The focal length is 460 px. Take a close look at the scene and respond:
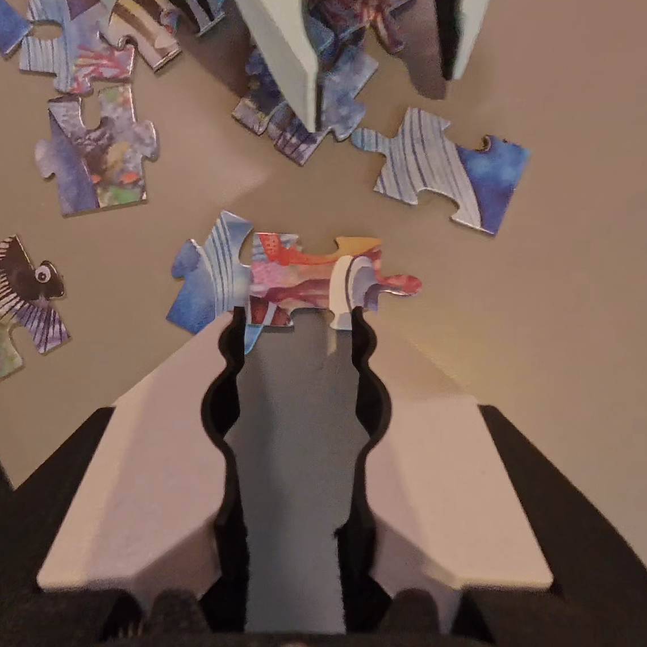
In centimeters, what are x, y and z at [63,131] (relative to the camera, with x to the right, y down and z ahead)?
(-10.2, -7.3, 17.9)

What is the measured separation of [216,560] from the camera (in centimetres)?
6.8

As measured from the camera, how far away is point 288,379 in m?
0.165

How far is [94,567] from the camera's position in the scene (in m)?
0.059

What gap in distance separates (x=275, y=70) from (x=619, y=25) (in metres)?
0.129

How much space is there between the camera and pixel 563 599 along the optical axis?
6.0cm

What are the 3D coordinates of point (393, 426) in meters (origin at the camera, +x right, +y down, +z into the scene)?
(0.013, 0.020, 0.088)

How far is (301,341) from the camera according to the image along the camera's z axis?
0.548ft

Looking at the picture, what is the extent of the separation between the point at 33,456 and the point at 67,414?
0.80 inches

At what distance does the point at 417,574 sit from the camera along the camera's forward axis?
0.214ft

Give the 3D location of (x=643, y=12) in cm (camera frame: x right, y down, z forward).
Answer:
(11.4, -11.0, 18.0)

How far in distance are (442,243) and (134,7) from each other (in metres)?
0.150

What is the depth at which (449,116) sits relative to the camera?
0.177 m

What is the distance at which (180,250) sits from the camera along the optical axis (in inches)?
6.81

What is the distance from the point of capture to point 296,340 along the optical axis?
16.7cm

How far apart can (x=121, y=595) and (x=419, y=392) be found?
0.066 metres
